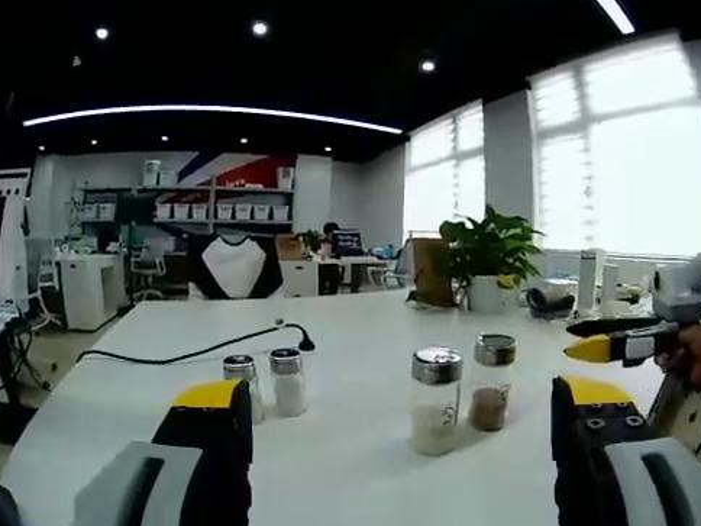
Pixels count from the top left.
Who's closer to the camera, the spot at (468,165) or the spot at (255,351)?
The spot at (255,351)
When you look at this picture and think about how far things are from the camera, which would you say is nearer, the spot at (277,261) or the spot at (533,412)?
The spot at (533,412)
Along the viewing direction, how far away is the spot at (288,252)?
313.8 cm
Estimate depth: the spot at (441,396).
28.0 cm
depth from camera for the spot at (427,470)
26.4 cm
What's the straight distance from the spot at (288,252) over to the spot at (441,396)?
296.0 cm
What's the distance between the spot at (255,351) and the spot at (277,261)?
86.5 cm
